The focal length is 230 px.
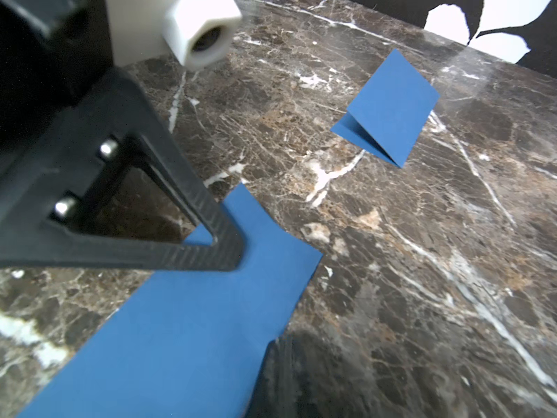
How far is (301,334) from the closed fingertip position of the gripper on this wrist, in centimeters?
1.4

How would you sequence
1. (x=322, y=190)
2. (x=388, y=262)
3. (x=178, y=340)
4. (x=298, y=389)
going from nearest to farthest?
(x=298, y=389)
(x=178, y=340)
(x=388, y=262)
(x=322, y=190)

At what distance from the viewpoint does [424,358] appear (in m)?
0.10

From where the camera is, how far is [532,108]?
244mm

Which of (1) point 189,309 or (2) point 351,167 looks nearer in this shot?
(1) point 189,309

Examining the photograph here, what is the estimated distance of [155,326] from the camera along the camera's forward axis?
0.10m

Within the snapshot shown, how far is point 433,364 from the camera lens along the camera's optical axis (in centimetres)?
10.3

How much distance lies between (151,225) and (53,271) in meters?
0.04

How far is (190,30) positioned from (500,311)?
0.19 m

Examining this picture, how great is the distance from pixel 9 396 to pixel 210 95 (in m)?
0.20

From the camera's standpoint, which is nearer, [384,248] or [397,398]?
[397,398]

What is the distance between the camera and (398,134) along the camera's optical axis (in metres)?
0.18

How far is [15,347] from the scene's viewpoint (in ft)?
0.31

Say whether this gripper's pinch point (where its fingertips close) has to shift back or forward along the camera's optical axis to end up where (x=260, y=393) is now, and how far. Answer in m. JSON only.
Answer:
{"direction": "back", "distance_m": 0.031}

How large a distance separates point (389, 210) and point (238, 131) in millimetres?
120

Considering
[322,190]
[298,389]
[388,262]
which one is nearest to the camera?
[298,389]

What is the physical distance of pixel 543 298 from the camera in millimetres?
127

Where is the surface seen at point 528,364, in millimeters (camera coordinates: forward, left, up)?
(107, -118, -69)

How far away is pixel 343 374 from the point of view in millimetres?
98

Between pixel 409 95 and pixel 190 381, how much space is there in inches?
9.73

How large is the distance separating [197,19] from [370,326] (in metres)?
0.14

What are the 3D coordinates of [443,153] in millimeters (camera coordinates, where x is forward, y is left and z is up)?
(188, -133, 42)

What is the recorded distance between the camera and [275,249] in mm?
125

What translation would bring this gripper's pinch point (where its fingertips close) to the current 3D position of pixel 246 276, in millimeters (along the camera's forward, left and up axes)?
(20, 17, 22)

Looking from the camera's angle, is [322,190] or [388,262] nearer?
[388,262]

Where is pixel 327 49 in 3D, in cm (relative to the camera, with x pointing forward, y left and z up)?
(27.7, -5.8, 17.3)

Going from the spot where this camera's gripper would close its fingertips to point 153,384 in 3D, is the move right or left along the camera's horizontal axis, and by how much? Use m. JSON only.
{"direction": "left", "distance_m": 0.049}
